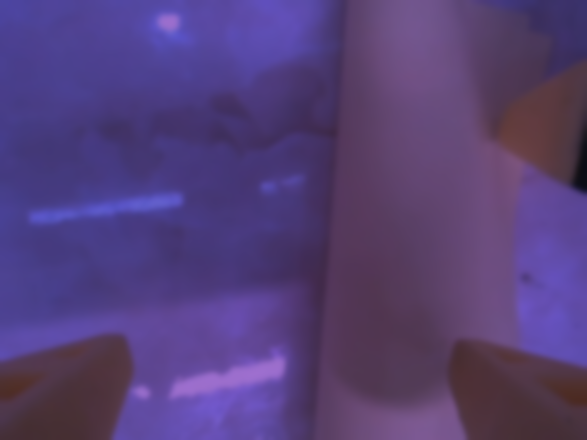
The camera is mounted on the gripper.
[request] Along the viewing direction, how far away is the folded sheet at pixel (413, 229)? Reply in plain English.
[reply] Seen from the camera, the folded sheet at pixel (413, 229) lies at a depth of 13.3 centimeters.
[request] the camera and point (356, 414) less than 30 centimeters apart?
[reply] Yes
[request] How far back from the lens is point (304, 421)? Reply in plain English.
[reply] The range from the camera to point (304, 421) is 14.3 centimeters.
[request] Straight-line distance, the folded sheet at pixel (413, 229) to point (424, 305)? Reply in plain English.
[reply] The real-world distance between the folded sheet at pixel (413, 229) and point (424, 305) is approximately 3.0 centimeters.
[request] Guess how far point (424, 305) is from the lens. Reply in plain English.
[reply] The distance between the lens and point (424, 305) is 13.6 centimeters.
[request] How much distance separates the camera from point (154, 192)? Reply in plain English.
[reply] Measured from the camera, point (154, 192) is 12.1 centimeters away.
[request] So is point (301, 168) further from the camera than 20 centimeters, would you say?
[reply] No
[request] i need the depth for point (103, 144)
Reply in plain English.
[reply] Seen from the camera, point (103, 144) lies at a depth of 11.7 centimeters.
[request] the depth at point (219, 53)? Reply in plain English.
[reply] The depth of point (219, 53) is 11.9 centimeters.
